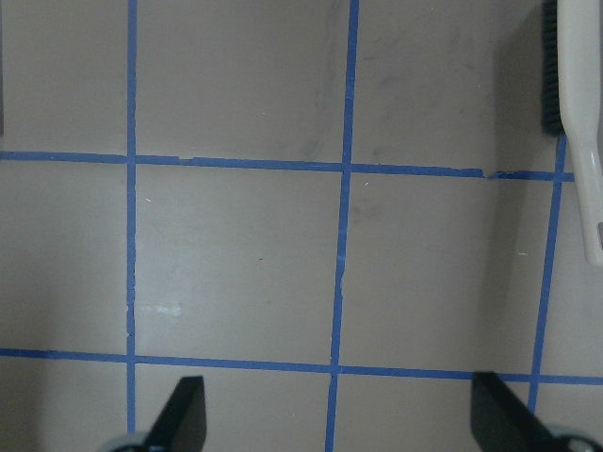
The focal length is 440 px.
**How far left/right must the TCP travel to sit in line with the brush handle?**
25.3 cm right

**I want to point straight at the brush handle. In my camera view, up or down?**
up

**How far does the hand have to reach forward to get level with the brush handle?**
27.8 cm

